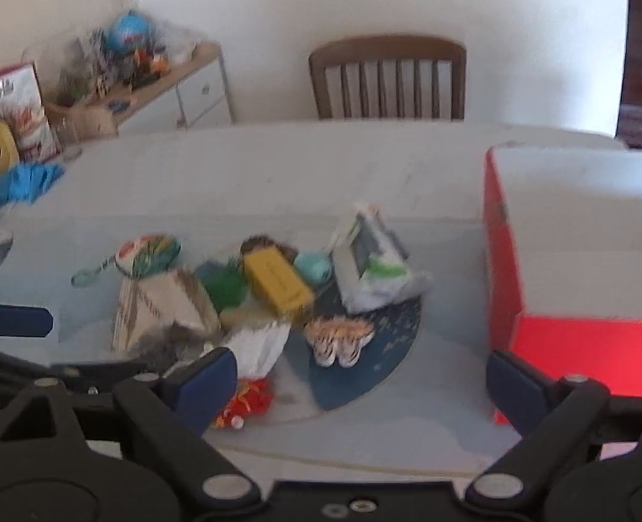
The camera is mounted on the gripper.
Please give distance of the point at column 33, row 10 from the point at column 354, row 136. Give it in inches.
40.8 in
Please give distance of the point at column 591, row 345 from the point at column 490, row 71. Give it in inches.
49.6 in
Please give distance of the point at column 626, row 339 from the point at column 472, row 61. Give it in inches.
49.3 in
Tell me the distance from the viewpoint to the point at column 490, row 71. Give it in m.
1.251 m
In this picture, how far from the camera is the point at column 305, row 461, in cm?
29.0 cm
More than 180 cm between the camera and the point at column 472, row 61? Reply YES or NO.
NO
